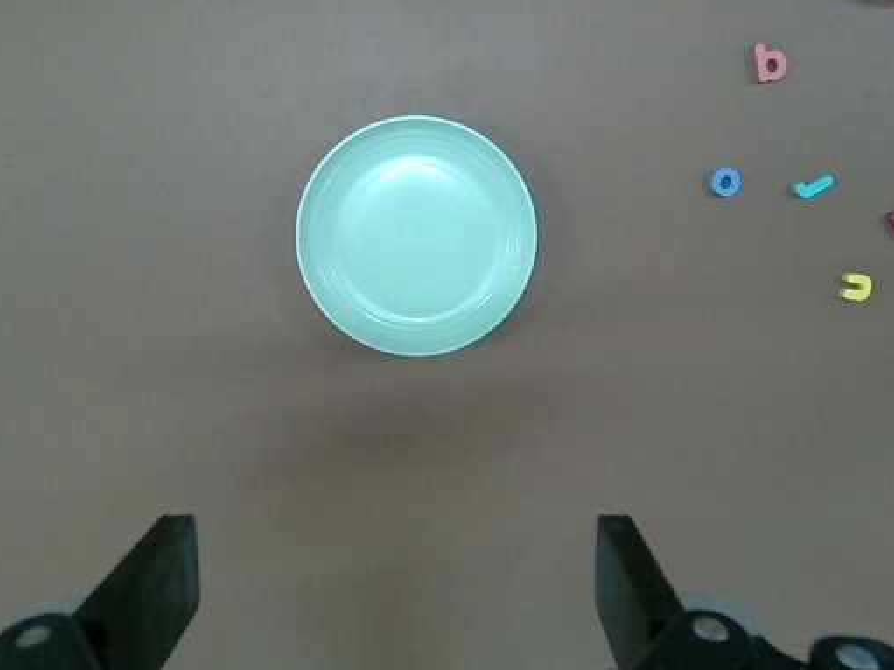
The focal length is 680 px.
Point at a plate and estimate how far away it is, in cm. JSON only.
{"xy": [413, 221], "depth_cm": 57.4}
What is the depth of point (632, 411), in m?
0.61
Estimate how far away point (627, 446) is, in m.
0.62
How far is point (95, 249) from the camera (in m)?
0.57
